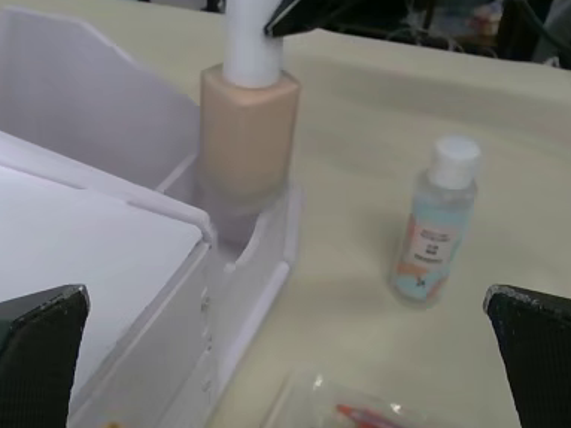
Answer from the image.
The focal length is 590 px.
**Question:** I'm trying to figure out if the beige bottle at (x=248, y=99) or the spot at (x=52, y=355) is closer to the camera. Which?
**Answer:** The spot at (x=52, y=355).

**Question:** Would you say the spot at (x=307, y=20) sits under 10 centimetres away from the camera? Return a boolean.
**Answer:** False

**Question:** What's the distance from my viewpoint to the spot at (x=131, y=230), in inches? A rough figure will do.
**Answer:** About 8 inches.

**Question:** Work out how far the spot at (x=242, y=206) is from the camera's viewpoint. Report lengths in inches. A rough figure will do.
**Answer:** About 12 inches.

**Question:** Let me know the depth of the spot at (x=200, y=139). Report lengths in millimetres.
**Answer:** About 298 millimetres.

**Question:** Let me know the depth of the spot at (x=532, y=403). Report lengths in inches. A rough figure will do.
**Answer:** About 3 inches.

